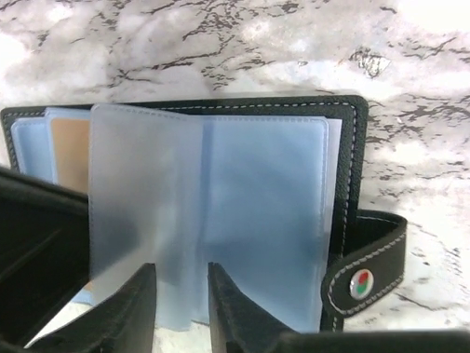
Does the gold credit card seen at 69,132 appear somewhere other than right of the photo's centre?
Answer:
Yes
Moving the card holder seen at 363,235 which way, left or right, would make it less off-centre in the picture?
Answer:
Left
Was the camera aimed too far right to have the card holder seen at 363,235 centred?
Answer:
No
